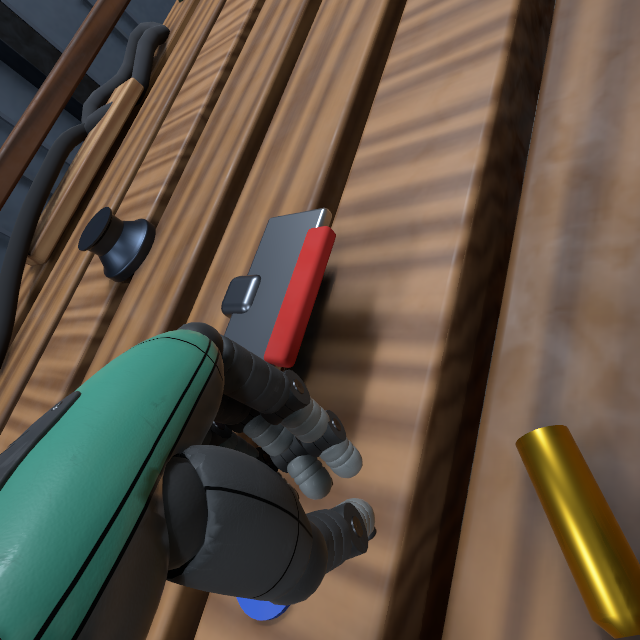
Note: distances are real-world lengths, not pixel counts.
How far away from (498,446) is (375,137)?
12.41 inches

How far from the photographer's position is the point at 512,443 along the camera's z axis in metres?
0.245

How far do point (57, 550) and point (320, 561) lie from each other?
0.237ft

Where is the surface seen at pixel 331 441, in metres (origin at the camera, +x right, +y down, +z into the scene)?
(0.005, 0.048, 0.181)

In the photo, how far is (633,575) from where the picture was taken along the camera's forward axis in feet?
0.581

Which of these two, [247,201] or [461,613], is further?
[247,201]

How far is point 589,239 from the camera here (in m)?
0.269

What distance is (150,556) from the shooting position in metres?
0.078

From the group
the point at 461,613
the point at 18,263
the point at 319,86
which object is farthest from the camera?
the point at 18,263

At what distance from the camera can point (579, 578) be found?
0.613 ft

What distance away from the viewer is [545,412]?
0.795 ft

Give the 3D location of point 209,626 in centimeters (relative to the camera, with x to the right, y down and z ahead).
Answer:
(-7.5, 20.9, 30.9)

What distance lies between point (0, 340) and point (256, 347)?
0.726 m

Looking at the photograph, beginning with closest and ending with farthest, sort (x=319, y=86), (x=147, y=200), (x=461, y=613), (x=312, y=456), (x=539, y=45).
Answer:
(x=312, y=456) < (x=461, y=613) < (x=539, y=45) < (x=319, y=86) < (x=147, y=200)

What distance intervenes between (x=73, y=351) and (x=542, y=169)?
2.044 feet

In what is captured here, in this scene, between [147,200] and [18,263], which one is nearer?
[147,200]

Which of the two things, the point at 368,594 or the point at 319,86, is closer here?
the point at 368,594

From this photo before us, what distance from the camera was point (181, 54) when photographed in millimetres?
1005

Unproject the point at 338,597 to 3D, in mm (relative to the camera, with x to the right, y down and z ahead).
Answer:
(11, 162, 265)

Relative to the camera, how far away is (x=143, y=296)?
0.591 m

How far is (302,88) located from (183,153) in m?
0.266

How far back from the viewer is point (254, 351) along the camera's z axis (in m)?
0.297

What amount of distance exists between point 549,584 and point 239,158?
0.568 m
